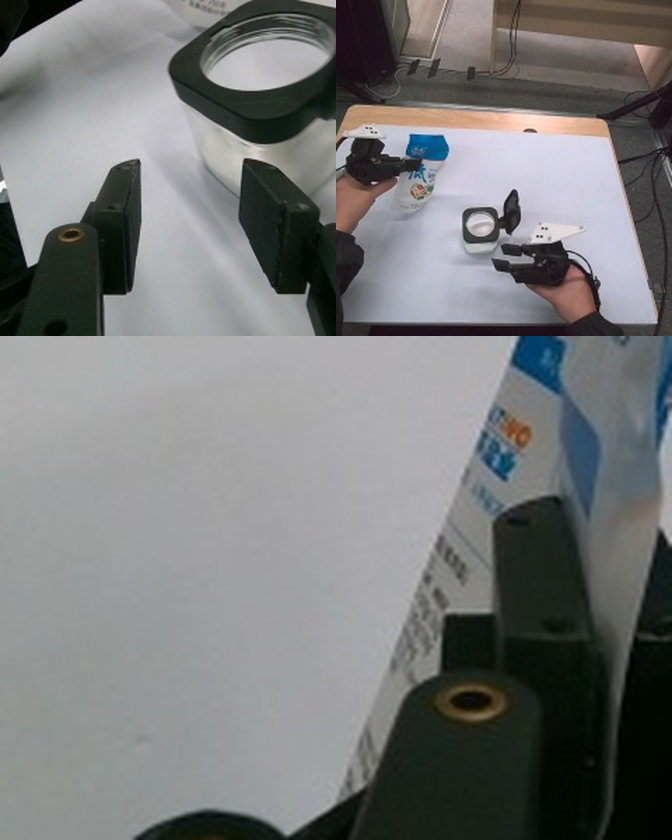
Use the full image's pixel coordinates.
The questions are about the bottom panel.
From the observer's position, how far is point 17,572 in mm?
246

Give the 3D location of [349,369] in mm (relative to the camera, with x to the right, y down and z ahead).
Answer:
(6, -80, 313)

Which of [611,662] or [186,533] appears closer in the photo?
[611,662]

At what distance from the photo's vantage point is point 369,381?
311mm

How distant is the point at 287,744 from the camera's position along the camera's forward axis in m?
0.228

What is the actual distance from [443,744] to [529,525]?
0.141 feet

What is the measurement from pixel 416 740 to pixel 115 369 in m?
0.253

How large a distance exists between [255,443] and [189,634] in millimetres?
75

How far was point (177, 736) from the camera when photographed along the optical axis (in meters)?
0.226

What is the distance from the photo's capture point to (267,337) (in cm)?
31.5

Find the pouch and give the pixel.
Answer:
[595, 365]

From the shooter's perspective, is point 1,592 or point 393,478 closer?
point 1,592

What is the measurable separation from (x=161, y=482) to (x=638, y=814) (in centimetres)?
21.2

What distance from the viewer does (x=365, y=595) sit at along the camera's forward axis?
25.8 cm

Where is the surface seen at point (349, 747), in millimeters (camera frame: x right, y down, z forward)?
(5, 42, 230)

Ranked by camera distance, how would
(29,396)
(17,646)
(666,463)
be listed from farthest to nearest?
(666,463)
(29,396)
(17,646)

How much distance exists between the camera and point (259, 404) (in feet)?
0.972

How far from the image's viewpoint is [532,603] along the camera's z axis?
0.280ft
